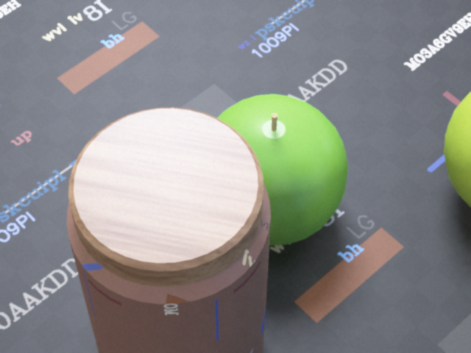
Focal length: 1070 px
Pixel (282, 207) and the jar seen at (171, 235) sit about 4.8 inches from each other.
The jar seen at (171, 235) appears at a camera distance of 13.9 inches.
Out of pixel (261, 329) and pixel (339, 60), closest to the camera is pixel (261, 329).
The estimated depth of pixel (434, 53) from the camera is 22.7 inches.
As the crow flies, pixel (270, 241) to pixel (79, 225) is 5.7 inches.
